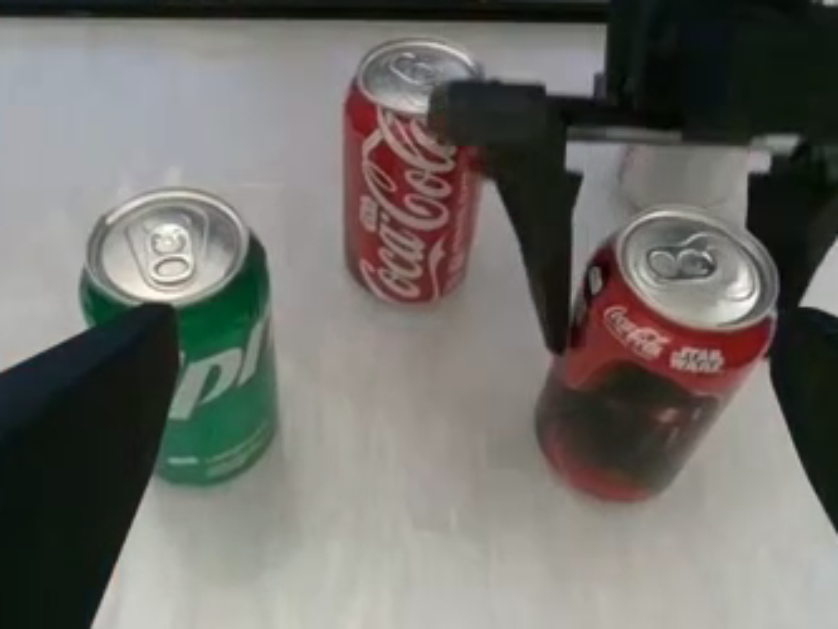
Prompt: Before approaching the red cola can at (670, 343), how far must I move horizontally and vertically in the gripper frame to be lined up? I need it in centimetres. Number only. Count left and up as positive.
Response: [-8.4, -7.5]

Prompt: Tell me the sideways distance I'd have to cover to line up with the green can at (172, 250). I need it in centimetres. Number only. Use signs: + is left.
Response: +7.7

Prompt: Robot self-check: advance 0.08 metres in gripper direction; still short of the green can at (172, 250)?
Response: yes

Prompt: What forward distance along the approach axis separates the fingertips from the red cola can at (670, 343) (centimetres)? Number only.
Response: 13.2

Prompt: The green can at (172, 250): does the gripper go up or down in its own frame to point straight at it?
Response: down

